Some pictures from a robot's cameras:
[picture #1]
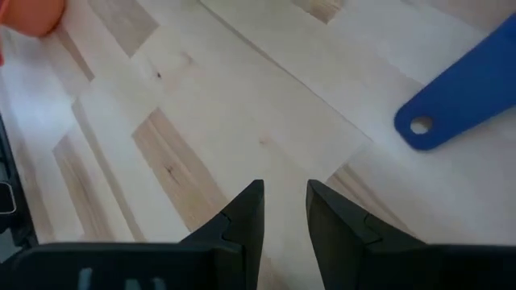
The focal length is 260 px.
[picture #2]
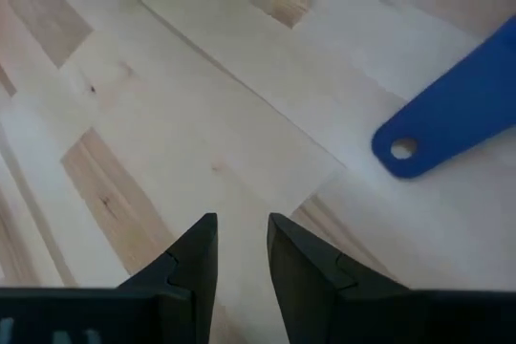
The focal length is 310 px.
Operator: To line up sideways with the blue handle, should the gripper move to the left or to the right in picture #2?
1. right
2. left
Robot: 1
